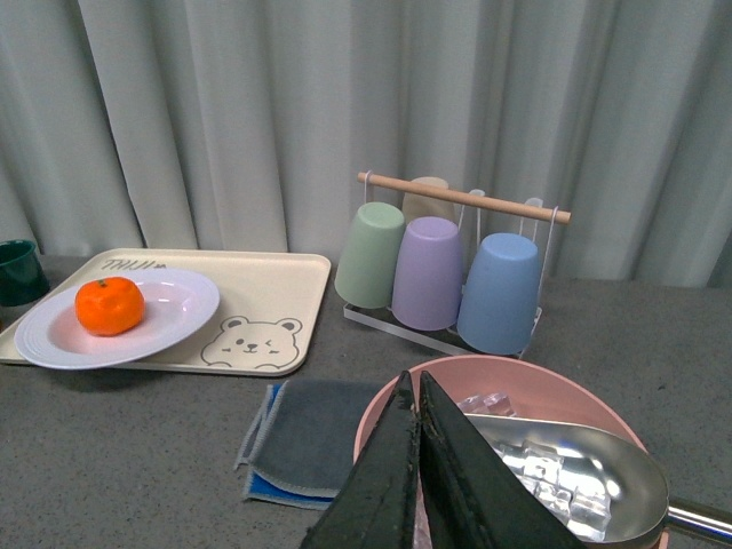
The camera sees the surface at (444, 295) at a depth of 476 mm.
In the real scene, the surface at (164, 381) and the surface at (444, 295) are separated by 322 mm, point to point.
Of the pair the surface at (713, 463) and the surface at (164, 381), the one farther out is the surface at (164, 381).
From the lens, the surface at (539, 268) is about 431 mm away.
The surface at (114, 363) is at a depth of 459 mm.
The Euclidean distance from the surface at (114, 363) to the surface at (713, 463) measures 581 mm.
Looking through the camera, the surface at (220, 368) is about 504 mm away.
The surface at (5, 440) lies at roughly 433 mm from the camera.
